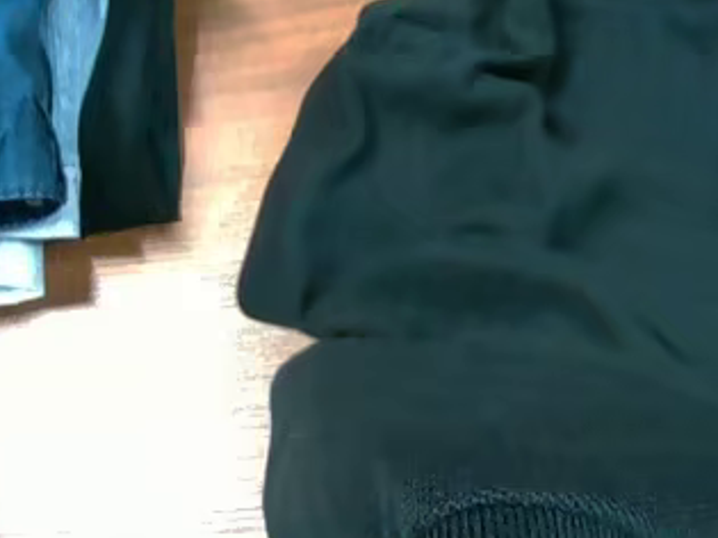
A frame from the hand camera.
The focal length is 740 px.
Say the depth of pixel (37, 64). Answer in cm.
35.1 centimeters
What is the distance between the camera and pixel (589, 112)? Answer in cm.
38.8 centimeters
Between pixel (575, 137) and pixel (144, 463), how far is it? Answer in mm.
277 millimeters
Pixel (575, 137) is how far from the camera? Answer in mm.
384 millimeters
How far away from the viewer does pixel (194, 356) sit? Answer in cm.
38.9 centimeters
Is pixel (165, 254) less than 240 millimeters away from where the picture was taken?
No
